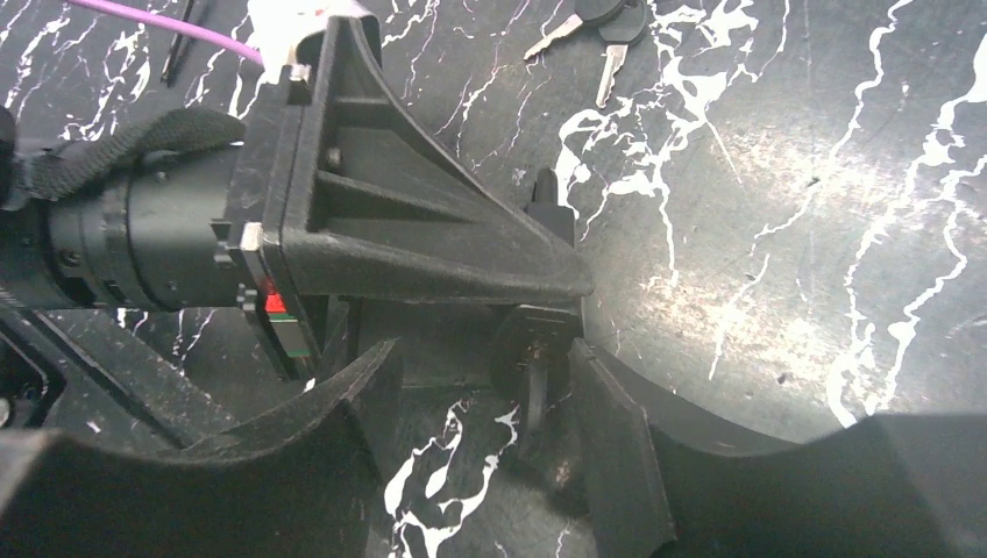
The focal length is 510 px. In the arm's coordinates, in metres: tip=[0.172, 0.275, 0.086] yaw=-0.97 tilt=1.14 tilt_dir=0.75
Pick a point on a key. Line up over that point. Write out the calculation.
Key: pixel (622, 31)
Where the gripper would land: (478, 347)
Offset right in the image ≈ 0.051 m
Offset up in the image ≈ 0.149 m
Image right, in the arm's axes = (cos(yaw), sin(yaw)) = (cos(-0.97), sin(-0.97)) = (0.565, -0.825)
Image up, in the arm's axes = (-sin(yaw), cos(yaw)) = (0.825, 0.565)
Move = offset right × image right + offset up × image up = 0.051 × (0.565, -0.825) + 0.149 × (0.825, 0.565) = (0.152, 0.042) m
New position = tip + move = (0.172, 0.275) + (0.152, 0.042) = (0.324, 0.317) m
Length of the move = √(0.152² + 0.042²) = 0.158 m
Lined up before the move (within 0.02 m)? 0.158 ≥ 0.02, so no
